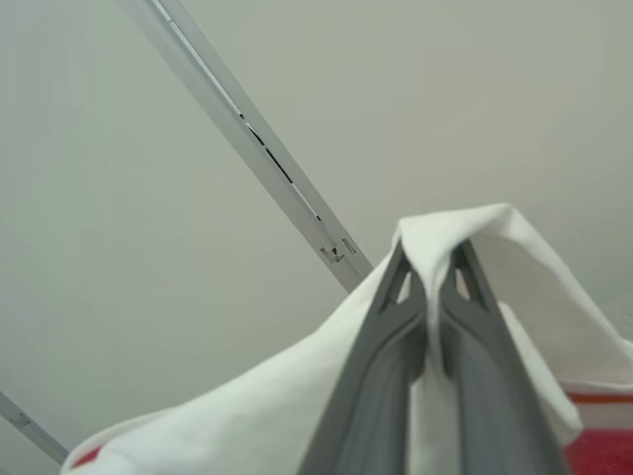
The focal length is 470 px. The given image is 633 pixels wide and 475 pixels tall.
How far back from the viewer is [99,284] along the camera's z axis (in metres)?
1.085

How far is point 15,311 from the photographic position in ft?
3.931

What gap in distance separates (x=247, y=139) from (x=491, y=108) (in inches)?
16.08

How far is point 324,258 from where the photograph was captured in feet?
2.928

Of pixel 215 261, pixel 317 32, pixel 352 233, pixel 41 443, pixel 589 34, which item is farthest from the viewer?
pixel 41 443

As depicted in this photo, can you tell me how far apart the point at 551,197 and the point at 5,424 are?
1413 millimetres

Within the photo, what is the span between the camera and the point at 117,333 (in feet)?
3.742

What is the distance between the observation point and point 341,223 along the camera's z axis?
0.845 meters

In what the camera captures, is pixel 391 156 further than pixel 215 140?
No

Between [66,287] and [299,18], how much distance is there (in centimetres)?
76.9

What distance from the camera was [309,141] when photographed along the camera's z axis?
0.794 metres

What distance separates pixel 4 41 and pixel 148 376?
72.7cm

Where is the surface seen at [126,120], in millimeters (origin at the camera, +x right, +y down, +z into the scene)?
(-324, -205, 886)

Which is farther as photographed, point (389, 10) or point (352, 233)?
point (352, 233)

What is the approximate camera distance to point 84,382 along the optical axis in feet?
4.098

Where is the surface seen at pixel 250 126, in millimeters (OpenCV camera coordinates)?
(-106, -187, 815)

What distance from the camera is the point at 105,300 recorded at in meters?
1.102
